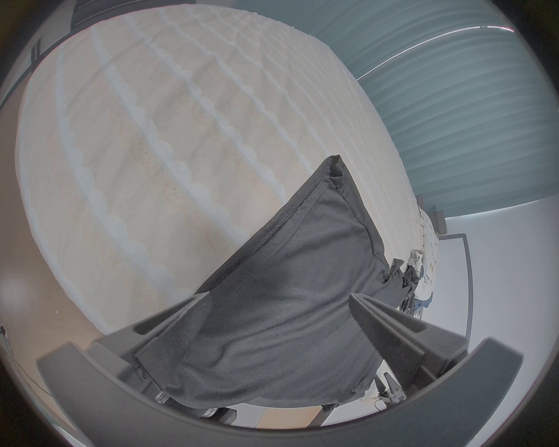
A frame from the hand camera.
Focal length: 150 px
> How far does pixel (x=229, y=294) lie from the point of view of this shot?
12.9 cm
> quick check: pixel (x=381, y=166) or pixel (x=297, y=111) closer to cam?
Pixel (x=297, y=111)
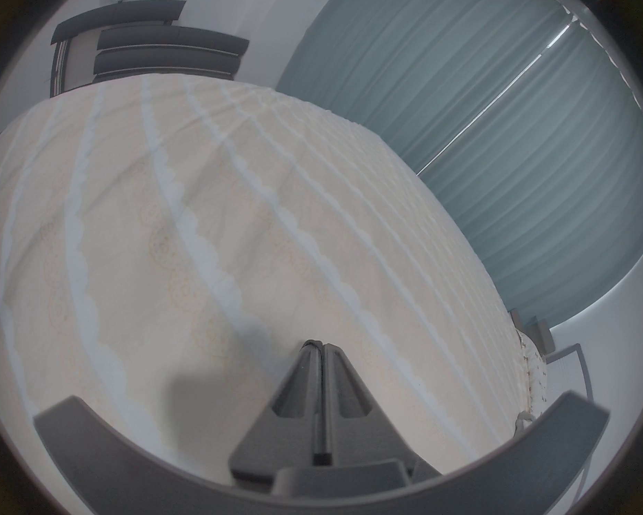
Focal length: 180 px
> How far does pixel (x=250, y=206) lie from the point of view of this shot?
13.7 cm
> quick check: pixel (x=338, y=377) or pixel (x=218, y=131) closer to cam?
Pixel (x=338, y=377)
